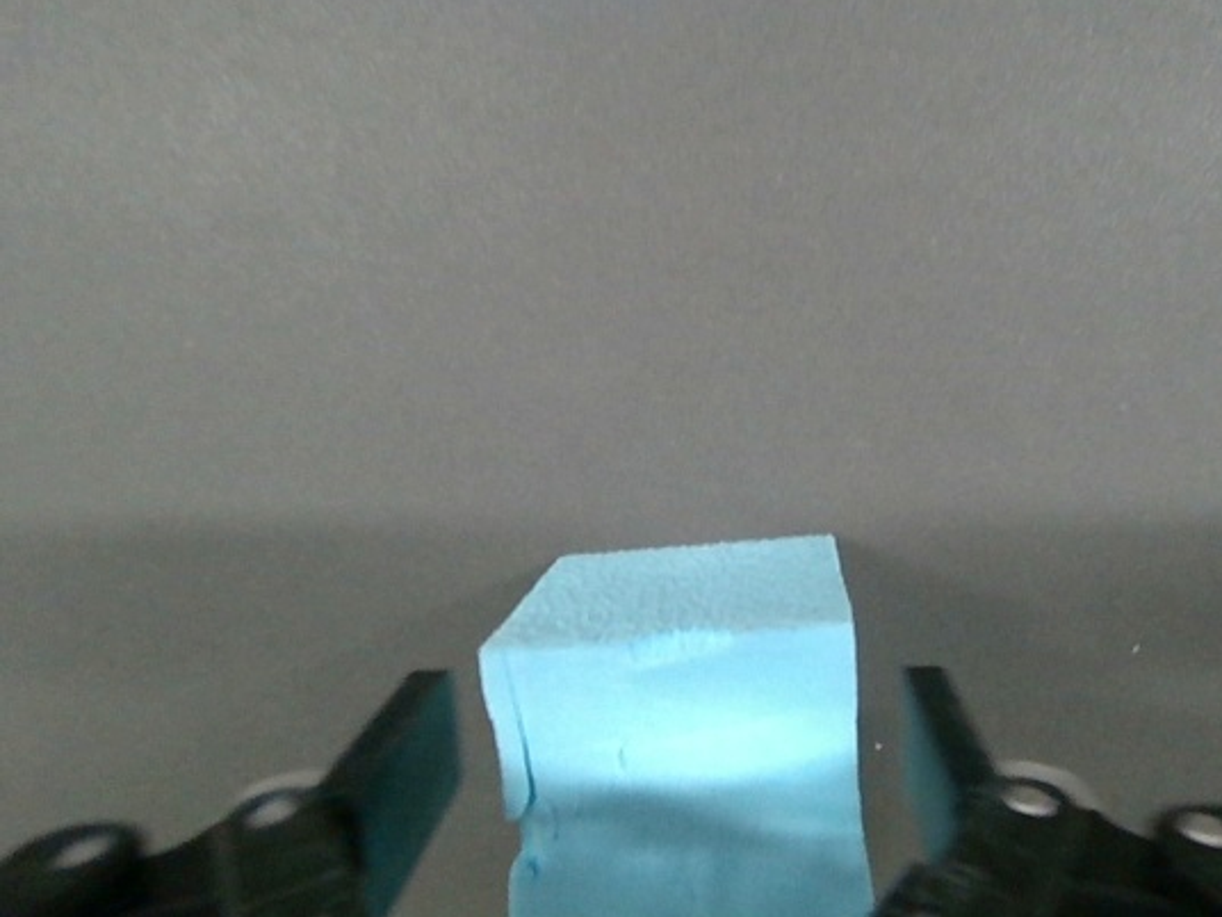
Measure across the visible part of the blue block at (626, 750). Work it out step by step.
Real size ≈ 5.9 cm
Opposite edges: (499, 759), (856, 734)
Size in the image = sqrt((856 - 499)^2 + (759 - 734)^2) = 358 px
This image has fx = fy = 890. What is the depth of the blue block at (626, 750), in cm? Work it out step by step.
Distance = focal length * real size / size in the image = 890 * 5.9 / 358 = 14.7 cm
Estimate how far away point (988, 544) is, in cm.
19.1
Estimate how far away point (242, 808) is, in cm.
11.1
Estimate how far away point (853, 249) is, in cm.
18.7
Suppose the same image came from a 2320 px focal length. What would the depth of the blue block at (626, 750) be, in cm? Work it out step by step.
Distance = focal length * real size / size in the image = 2320 * 5.9 / 358 = 38.2 cm
